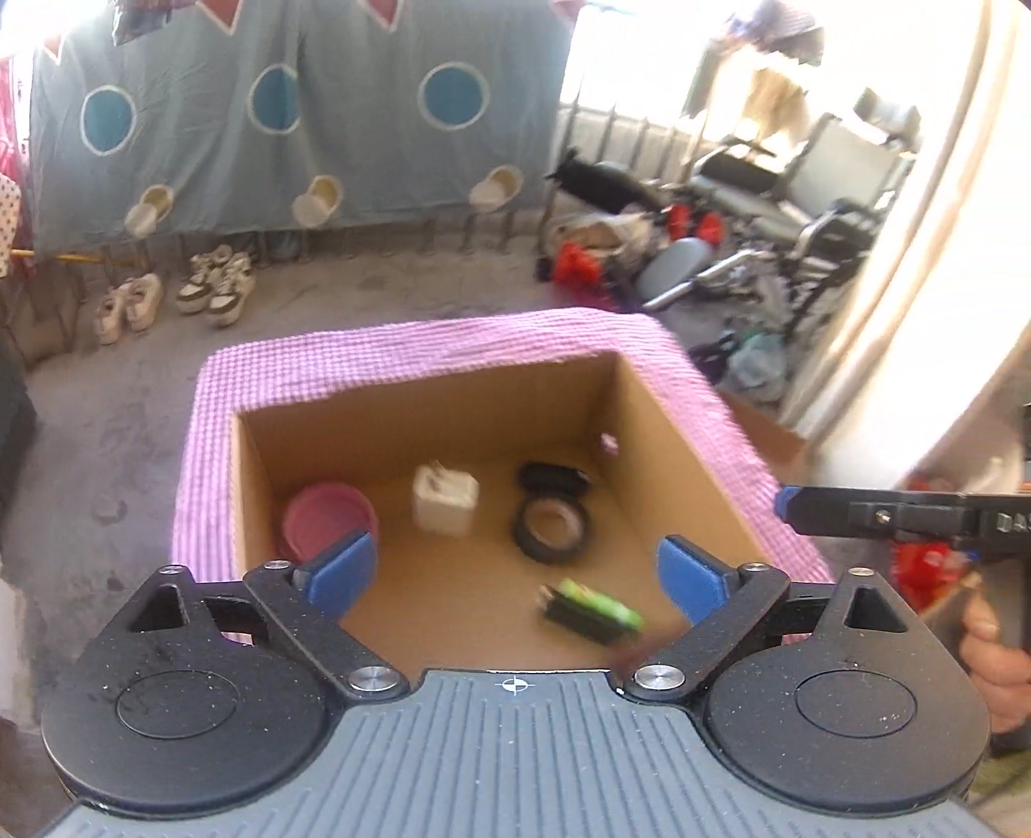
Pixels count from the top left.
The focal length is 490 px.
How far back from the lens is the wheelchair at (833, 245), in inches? About 40.4 inches
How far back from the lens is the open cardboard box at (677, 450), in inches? About 13.5 inches
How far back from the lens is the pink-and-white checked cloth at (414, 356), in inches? About 19.8 inches
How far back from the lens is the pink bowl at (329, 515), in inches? About 13.5 inches
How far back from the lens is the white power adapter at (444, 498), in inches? About 13.3 inches
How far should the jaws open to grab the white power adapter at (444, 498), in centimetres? About 4.7 centimetres
